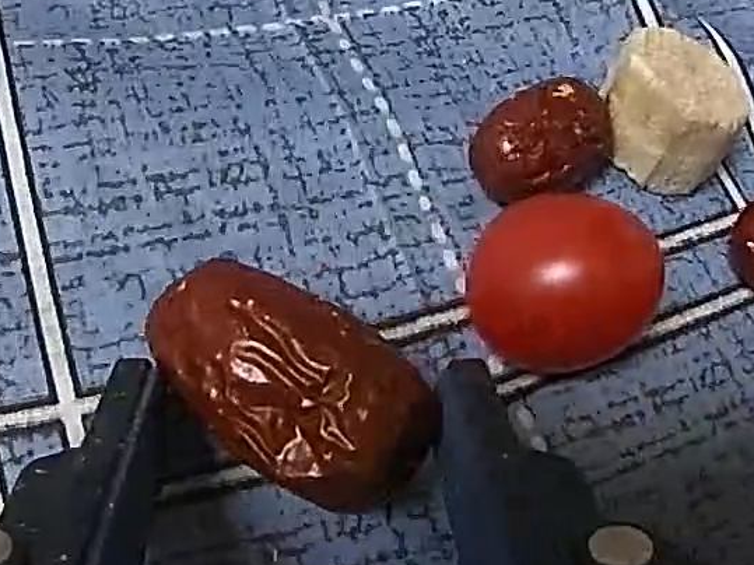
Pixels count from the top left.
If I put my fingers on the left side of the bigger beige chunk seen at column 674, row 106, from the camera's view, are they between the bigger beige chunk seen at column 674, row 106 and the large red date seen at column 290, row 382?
yes
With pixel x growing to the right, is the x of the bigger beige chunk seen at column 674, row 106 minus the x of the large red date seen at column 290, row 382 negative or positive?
positive
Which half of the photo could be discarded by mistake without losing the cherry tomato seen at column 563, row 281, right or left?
left
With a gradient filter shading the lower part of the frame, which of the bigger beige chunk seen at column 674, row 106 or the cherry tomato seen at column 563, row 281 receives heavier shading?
the cherry tomato
